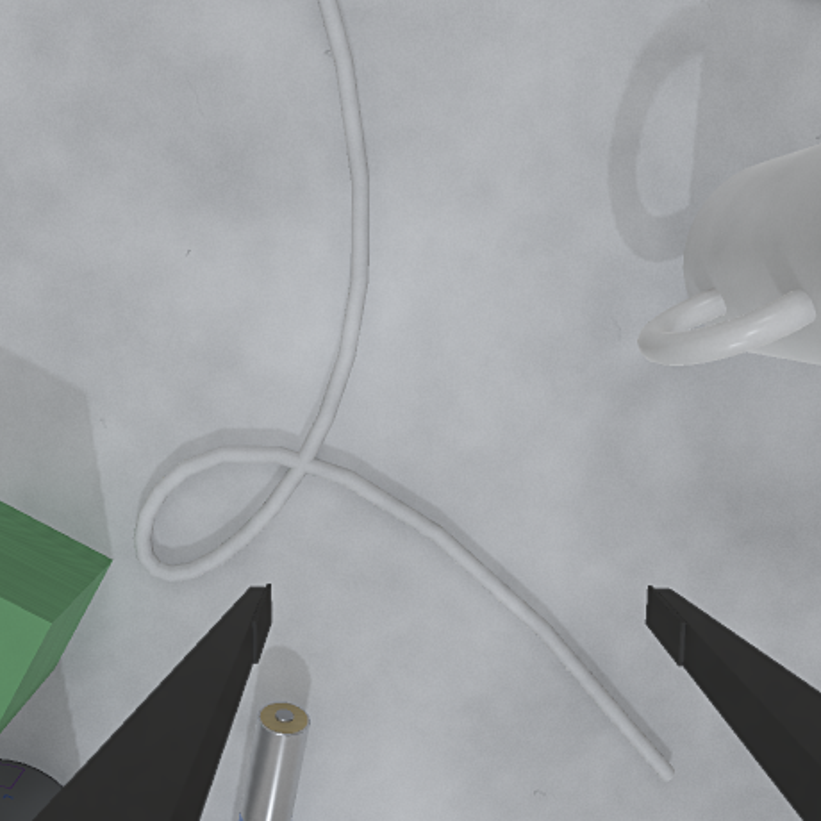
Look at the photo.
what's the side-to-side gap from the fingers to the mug 9.6 centimetres to the right
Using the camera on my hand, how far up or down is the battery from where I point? 11.3 centimetres down
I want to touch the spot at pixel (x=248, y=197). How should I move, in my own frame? 6.5 centimetres to the left; 9.9 centimetres up; 12.5 centimetres forward
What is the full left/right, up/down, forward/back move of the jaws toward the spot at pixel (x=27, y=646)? 13.0 centimetres to the left; 4.9 centimetres down; 7.2 centimetres forward
